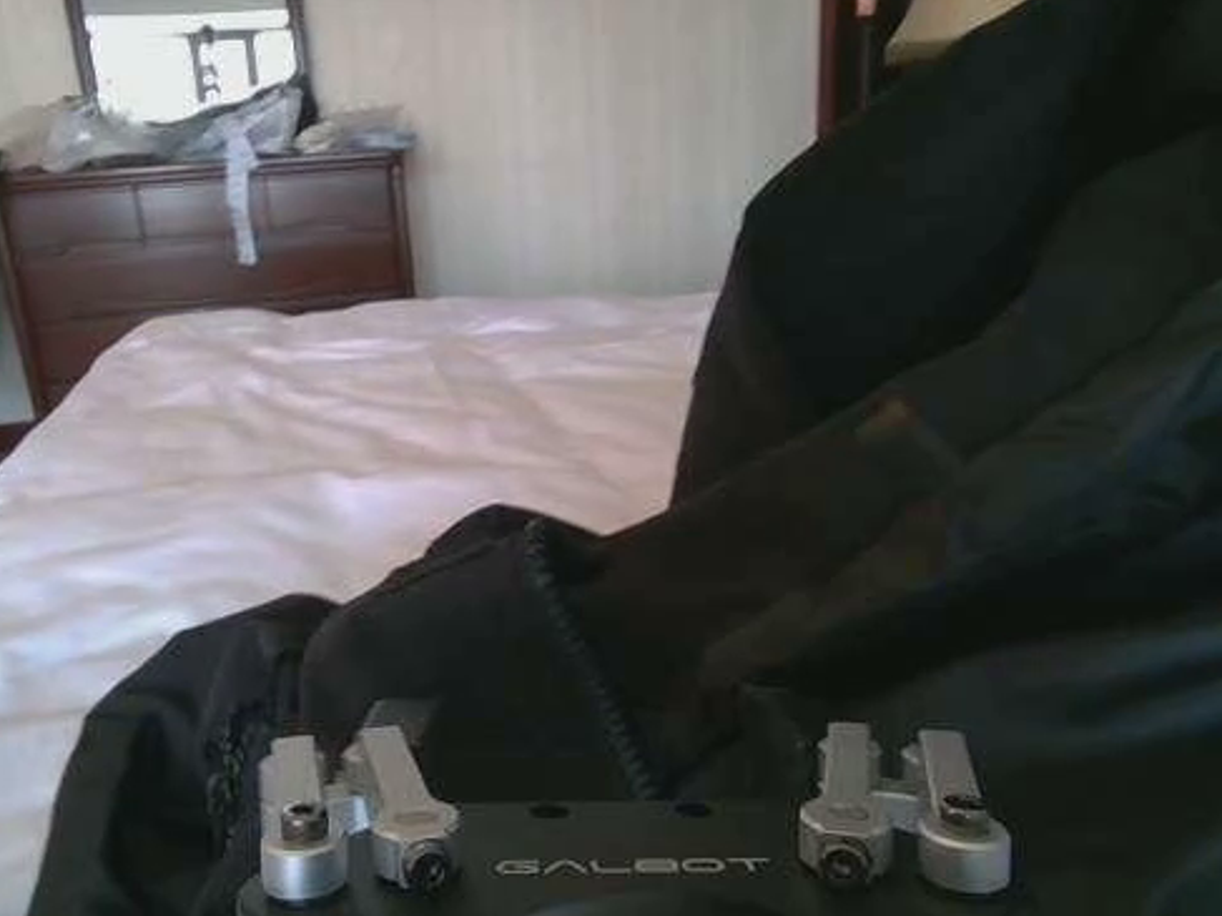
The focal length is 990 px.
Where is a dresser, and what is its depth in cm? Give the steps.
Pixel: (111, 249)
Endpoints: (10, 297), (406, 231)
Size in the image = √((406 − 10)² + (297 − 231)²) = 401 px
Physical size ≈ 114.8 cm
Distance = focal length × physical size / size in the image = 990 × 114.8 / 401 = 283.4 cm
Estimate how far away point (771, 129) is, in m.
3.586
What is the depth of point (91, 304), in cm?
285.1
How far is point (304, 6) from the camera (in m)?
3.133
